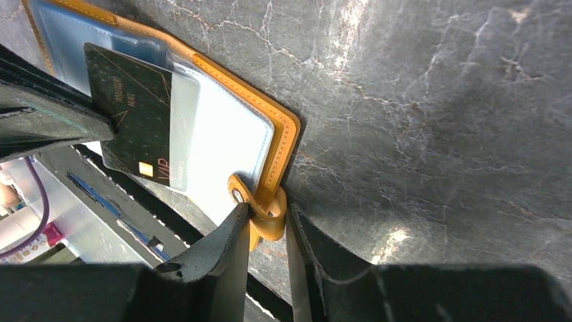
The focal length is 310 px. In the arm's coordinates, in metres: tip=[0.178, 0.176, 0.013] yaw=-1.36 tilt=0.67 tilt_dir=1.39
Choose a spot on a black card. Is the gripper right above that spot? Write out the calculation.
Black card: pixel (130, 84)
Going straight down, the gripper lands at: (268, 208)
Gap right in the picture: about -0.075 m
Gap up in the picture: about 0.049 m
Picture right, in the arm's axes = (cos(yaw), sin(yaw)) = (cos(-1.36), sin(-1.36)) = (0.209, -0.978)
Picture up, in the arm's axes = (-sin(yaw), cos(yaw)) = (0.978, 0.209)
Move = gap right * picture right + gap up * picture up = -0.075 * (0.209, -0.978) + 0.049 * (0.978, 0.209) = (0.032, 0.084) m
New position = tip + move = (0.178, 0.176) + (0.032, 0.084) = (0.210, 0.260) m
Length of the move = sqrt(0.032^2 + 0.084^2) = 0.090 m
Lined up (within 0.02 m)? 0.090 >= 0.02, so no
